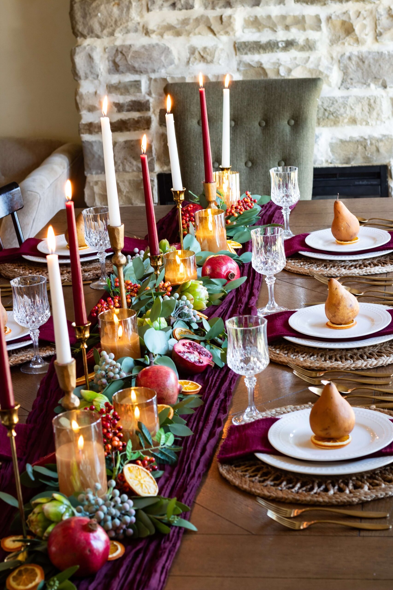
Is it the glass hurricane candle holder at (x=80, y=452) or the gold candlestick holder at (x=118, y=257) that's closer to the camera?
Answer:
The glass hurricane candle holder
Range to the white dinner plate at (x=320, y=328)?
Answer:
Roughly 1.98 m
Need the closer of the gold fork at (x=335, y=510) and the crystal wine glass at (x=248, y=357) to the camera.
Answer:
The gold fork
